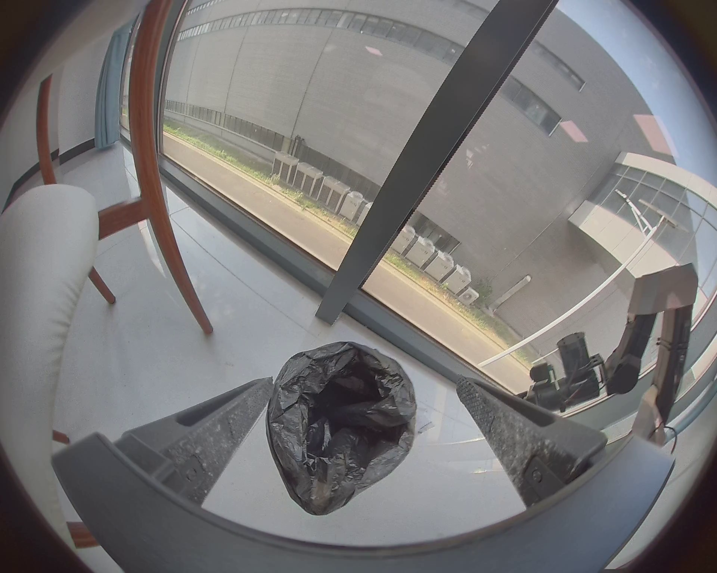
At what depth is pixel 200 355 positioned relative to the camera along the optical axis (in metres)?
0.38

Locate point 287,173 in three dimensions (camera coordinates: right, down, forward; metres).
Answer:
(-0.221, -0.354, 0.534)

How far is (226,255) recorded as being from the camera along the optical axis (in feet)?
1.94

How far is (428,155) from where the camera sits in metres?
0.25

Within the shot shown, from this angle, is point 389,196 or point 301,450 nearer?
point 301,450

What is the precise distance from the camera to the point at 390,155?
40.2 centimetres

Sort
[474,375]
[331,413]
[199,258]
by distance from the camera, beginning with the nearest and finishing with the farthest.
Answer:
[331,413], [199,258], [474,375]

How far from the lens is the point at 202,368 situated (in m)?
0.37

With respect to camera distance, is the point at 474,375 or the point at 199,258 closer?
the point at 199,258

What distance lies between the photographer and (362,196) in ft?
1.63

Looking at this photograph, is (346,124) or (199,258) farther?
(199,258)

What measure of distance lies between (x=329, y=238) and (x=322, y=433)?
21.04 inches

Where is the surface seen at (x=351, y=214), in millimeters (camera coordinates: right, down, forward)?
(-20, -211, 543)

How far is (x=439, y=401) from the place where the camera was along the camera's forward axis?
1.935 feet

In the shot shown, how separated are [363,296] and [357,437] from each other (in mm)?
456

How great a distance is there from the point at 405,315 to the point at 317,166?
0.56m

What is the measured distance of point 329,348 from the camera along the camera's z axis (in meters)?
0.30

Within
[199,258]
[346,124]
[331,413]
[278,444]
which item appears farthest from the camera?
[199,258]

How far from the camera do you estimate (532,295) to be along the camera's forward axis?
45.7 centimetres

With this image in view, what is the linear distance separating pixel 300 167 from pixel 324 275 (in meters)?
0.35

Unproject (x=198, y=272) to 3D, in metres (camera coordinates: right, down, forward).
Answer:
(-0.504, -0.046, 0.507)

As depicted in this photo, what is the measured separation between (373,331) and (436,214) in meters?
0.42

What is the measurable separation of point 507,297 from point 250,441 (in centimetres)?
77.9
